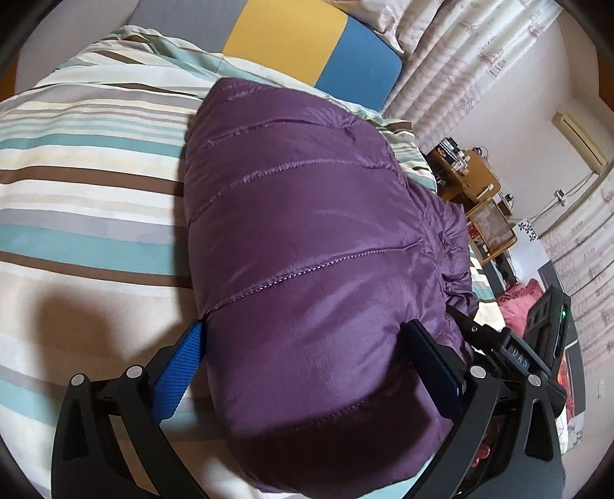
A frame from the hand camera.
Compute the depth difference, the point at [154, 254] minus the point at [197, 393].
Roughly 30 mm farther from the camera.
Depth estimate for the point at [189, 208], please.
Estimated at 141 mm.
Locate the quilted jacket with one point.
[307, 230]
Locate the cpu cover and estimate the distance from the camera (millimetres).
I'd need a view that shows the cpu cover, and this one doesn't.
